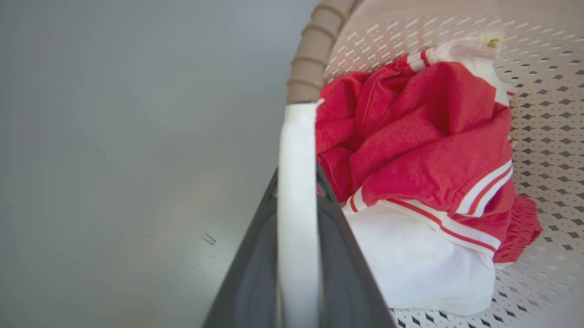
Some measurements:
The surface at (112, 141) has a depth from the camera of 12 in.
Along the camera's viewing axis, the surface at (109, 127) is 12 in out.
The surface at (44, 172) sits 11 in from the camera.
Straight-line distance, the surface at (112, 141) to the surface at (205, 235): 7 in.
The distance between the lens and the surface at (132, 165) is 12 in.
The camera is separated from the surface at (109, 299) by 11 in.
